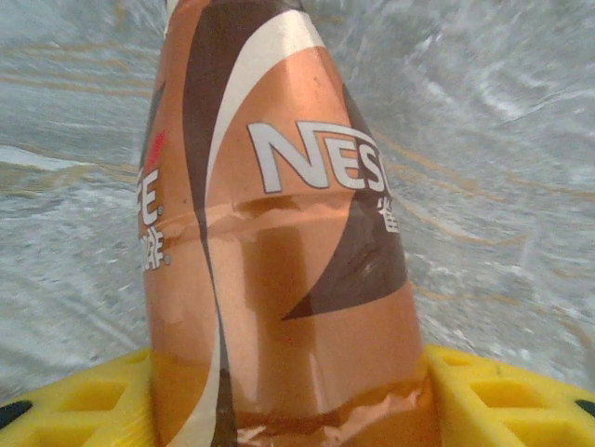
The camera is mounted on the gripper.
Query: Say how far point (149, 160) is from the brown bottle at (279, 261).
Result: It's about 0.034 m.
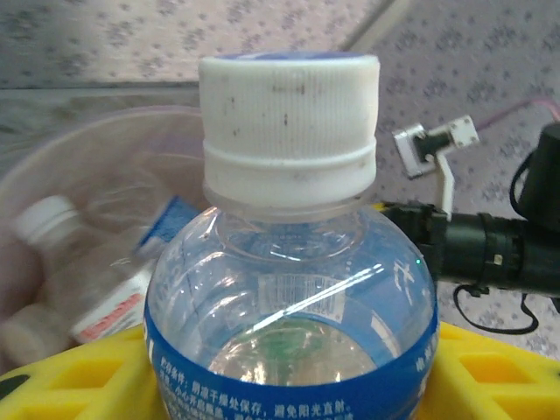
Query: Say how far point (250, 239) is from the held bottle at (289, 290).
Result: It's about 0.014 m.
